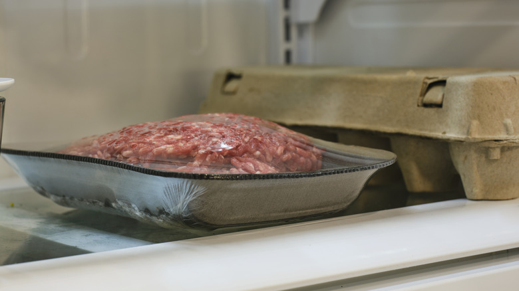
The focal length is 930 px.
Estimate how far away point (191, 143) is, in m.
0.552
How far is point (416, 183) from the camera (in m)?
0.692
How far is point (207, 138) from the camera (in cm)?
56.0
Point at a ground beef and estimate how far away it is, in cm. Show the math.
Location: (205, 145)
Endpoints: (65, 149), (321, 151)
Span in pixels = √((321 - 65)² + (151 - 149)²) = 256 px
Actual span ≈ 15.5 cm
Distance from the camera = focal length · actual span / span in pixels = 930 · 15.5 / 256 = 56.3 cm
